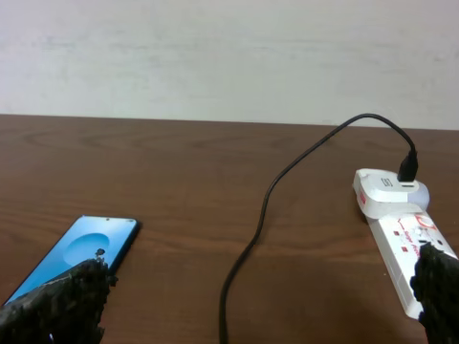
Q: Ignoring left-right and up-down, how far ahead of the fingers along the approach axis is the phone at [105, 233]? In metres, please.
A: ~0.201 m
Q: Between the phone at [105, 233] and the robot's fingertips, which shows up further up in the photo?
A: the phone at [105, 233]
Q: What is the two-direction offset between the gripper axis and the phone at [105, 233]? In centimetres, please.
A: left 15.7 cm / down 12.8 cm
